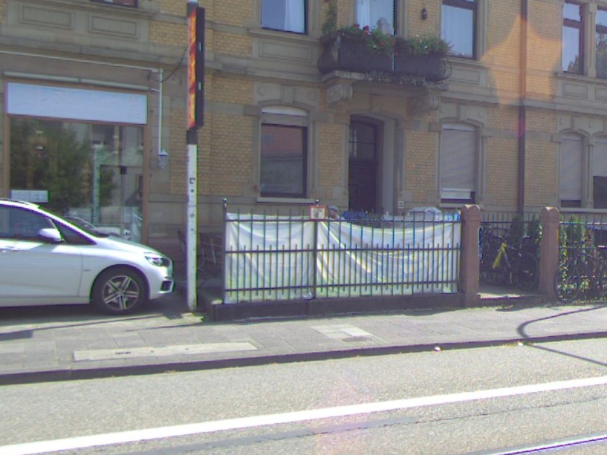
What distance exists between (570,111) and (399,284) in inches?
419

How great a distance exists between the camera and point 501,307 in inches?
437

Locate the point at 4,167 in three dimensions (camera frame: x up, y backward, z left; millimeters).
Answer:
(1102, -15480, 5521)

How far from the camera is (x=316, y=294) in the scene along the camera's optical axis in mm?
11182

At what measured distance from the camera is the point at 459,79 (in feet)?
61.1

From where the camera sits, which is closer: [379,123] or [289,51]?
[289,51]

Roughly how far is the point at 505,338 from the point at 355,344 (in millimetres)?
1998

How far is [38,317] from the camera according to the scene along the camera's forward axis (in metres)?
10.5

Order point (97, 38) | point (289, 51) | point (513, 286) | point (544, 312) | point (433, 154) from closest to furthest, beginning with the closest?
point (544, 312), point (513, 286), point (97, 38), point (289, 51), point (433, 154)

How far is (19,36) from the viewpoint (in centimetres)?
1527

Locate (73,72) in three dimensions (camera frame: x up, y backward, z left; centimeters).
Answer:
(293, -1569, 437)

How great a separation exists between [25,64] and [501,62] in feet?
36.5

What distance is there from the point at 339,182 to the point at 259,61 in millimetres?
3215

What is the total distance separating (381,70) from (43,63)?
7.55 meters

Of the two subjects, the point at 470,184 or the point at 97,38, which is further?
the point at 470,184

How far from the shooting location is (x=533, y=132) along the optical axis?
19.2m

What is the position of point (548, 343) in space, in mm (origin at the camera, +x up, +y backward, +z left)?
(-1389, -8691, -3011)

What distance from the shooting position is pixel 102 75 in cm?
1587

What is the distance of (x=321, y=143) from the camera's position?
17.5 metres

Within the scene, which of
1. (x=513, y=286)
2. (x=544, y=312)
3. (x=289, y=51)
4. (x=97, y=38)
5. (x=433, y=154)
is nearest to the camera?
(x=544, y=312)

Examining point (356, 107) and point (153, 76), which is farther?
point (356, 107)

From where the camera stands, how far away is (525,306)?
445 inches

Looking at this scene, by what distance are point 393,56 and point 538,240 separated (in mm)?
6368
